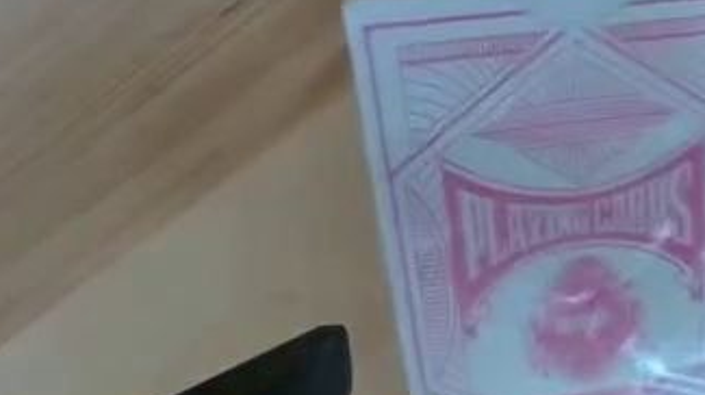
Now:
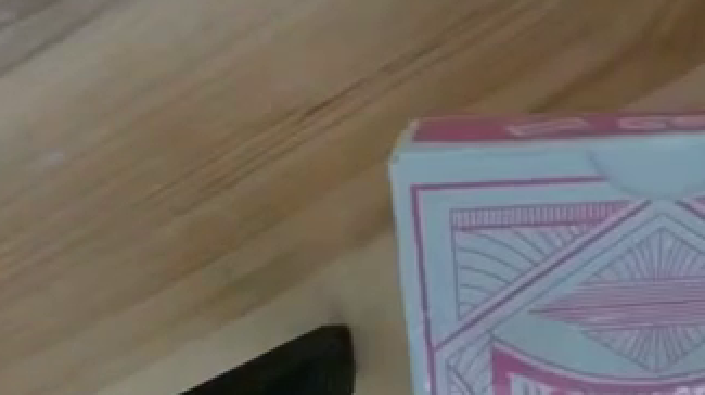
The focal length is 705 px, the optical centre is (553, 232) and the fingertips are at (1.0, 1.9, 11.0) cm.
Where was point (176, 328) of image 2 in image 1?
[142, 218]
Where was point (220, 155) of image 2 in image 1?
[148, 61]
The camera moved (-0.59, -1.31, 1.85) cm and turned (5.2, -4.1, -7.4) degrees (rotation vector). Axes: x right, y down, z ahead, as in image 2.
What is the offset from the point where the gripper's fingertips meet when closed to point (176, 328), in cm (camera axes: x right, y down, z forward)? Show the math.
In image 1: (142, 218)
Lens distortion: small
Without the rotation = (142, 218) rotated by (-5.2, 4.1, 7.4) degrees = (208, 234)
Shift in y = 234 - 328 = -94 px
Pixels from centre = 234 - 232 = 2 px
Depth = (focal length * move down - pixels from centre * move ahead) / shift = (705 * (-1.31) - 2 * 1.85) / (-94) = (-923.55 - 3.7) / (-94) = -927.25 / (-94) = 9.9 cm
Right of the camera = (x - centre x) * depth / focal length = (176 - 553) * 9.9 / 705 = -5.3 cm
Down from the camera = (y - centre y) * depth / focal length = (328 - 232) * 9.9 / 705 = 1.3 cm
Offset = (right, down, depth) - fingertips = (-5.3, 1.3, 9.9) - (1.0, 1.9, 11.0) = (-6.3, -0.6, -1.1) cm
Between the fingers? no
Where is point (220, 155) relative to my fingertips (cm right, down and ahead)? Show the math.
In image 1: (148, 61)
Lens distortion: small
Without the rotation = (148, 61) rotated by (-5.2, 4.1, 7.4) degrees = (239, 88)
Shift in y = 88 - 155 = -67 px
Pixels from centre = 88 - 232 = -144 px
Depth = (focal length * move down - pixels from centre * move ahead) / shift = (705 * (-1.31) - (-144) * 1.85) / (-67) = (-923.55 - (-266.4)) / (-67) = -657.15 / (-67) = 9.8 cm
Right of the camera = (x - centre x) * depth / focal length = (220 - 553) * 9.8 / 705 = -4.6 cm
Down from the camera = (y - centre y) * depth / focal length = (155 - 232) * 9.8 / 705 = -1.1 cm
Offset = (right, down, depth) - fingertips = (-4.6, -1.1, 9.8) - (1.0, 1.9, 11.0) = (-5.6, -3.0, -1.2) cm
Between the fingers? no
